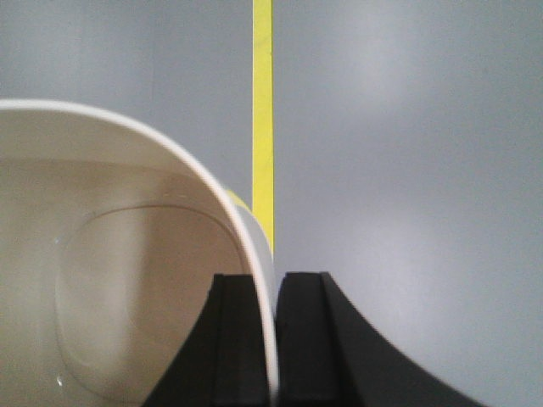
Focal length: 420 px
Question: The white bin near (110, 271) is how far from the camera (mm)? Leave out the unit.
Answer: 187

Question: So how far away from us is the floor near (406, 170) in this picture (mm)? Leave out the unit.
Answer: 1134

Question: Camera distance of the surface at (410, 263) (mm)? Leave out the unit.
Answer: 1080

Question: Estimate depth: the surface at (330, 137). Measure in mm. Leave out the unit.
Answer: 1170

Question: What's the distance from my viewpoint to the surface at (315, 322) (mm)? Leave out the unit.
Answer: 92

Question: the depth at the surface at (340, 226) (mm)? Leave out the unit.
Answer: 1104

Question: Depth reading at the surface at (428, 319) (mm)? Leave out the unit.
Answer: 1046

